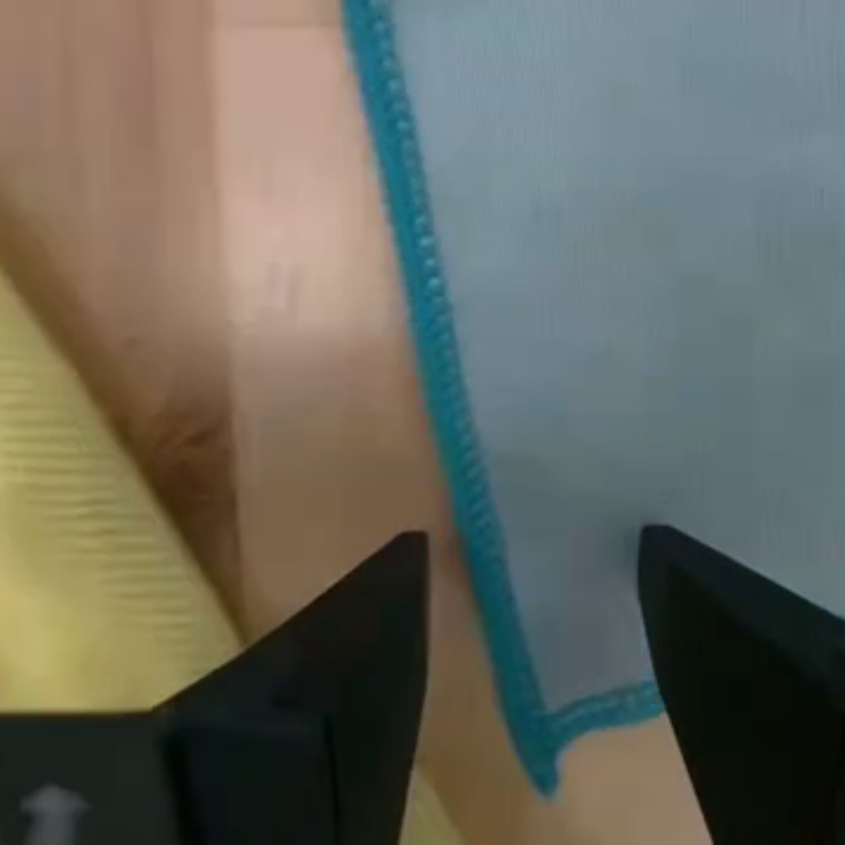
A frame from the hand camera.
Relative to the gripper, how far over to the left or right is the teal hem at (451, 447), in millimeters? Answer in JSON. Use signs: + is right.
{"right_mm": -11}
